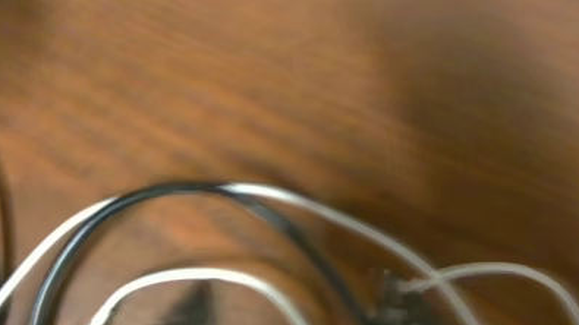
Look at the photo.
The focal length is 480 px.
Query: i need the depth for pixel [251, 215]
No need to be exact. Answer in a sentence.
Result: The z-distance from the camera to pixel [251, 215] is 20 cm.
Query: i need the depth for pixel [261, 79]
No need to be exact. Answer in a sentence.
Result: The z-distance from the camera to pixel [261, 79] is 21 cm.
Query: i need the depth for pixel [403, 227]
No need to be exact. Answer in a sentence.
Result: The z-distance from the camera to pixel [403, 227] is 20 cm.
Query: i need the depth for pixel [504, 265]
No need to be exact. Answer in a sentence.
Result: The z-distance from the camera to pixel [504, 265] is 20 cm.
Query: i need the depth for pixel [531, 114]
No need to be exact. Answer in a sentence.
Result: The z-distance from the camera to pixel [531, 114] is 22 cm.
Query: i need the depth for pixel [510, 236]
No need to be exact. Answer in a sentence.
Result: The z-distance from the camera to pixel [510, 236] is 20 cm.
